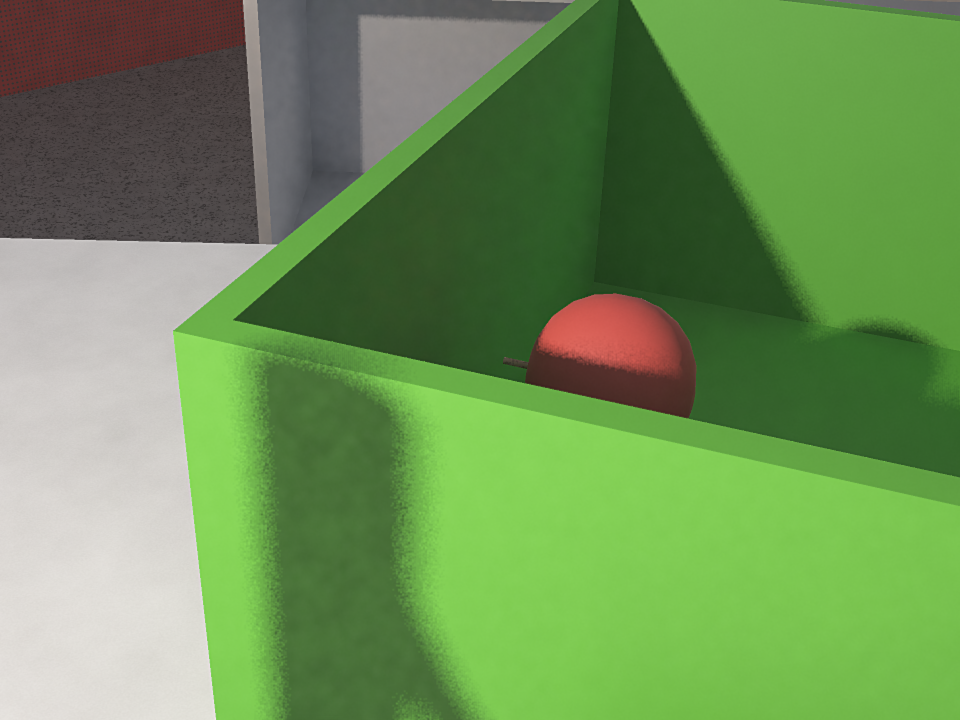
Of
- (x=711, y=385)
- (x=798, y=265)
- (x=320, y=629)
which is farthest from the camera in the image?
(x=798, y=265)

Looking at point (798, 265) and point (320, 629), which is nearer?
point (320, 629)

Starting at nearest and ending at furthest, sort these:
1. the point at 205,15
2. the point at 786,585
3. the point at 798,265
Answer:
the point at 786,585 → the point at 798,265 → the point at 205,15

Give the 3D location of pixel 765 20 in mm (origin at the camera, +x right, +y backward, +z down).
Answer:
(138, -593, -164)

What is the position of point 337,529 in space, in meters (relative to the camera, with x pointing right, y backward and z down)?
(-0.036, -0.307, 0.042)

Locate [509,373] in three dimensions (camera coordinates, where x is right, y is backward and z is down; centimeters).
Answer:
(1.3, -55.8, 0.6)

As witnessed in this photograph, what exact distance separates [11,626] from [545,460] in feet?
0.866

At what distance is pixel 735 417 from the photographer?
57.6 cm

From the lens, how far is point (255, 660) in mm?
342

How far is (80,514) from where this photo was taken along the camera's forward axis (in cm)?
50.3

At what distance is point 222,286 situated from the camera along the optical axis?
68.1 centimetres

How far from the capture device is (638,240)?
0.672m

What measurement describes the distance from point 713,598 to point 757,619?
0.42 inches

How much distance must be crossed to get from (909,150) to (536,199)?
196 millimetres

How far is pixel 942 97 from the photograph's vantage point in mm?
581

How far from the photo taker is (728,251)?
656mm

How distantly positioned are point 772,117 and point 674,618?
391 mm

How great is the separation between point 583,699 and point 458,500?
0.204ft

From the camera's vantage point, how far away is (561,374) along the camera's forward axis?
15.75 inches

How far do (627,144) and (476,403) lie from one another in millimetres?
402

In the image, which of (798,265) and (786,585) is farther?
(798,265)

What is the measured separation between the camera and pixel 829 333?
650 mm
